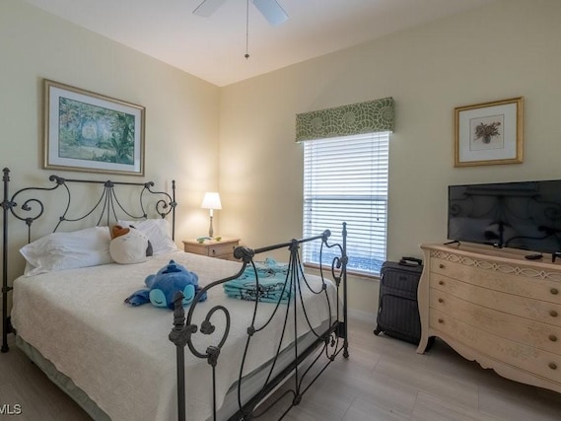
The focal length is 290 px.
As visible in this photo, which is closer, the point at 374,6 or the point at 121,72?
the point at 374,6

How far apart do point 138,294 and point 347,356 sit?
5.34 feet

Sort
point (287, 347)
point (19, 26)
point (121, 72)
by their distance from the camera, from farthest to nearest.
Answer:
point (121, 72)
point (19, 26)
point (287, 347)

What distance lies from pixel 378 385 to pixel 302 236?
1.71 metres

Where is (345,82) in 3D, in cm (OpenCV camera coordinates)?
(67, -133, 307)

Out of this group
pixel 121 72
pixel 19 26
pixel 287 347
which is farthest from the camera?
pixel 121 72

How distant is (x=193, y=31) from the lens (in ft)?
8.87

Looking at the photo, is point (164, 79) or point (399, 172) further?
point (164, 79)

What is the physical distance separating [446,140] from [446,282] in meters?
1.21

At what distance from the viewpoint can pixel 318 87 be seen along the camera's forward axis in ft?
10.6

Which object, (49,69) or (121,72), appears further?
(121,72)

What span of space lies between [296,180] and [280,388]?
7.02 ft

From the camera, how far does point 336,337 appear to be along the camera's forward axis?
2.27m

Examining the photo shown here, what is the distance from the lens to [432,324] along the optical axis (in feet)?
7.68

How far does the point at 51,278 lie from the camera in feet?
6.42

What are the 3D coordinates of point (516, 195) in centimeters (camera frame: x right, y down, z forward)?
(158, -10, 204)

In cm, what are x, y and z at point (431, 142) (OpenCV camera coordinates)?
(133, -61, 266)

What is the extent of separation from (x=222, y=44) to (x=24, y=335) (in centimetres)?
295

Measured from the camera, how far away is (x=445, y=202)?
8.51 ft

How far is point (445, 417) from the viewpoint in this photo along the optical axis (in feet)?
5.57

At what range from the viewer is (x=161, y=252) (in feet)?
9.31

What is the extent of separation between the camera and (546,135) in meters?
2.21

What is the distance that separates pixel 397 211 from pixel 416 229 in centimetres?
23
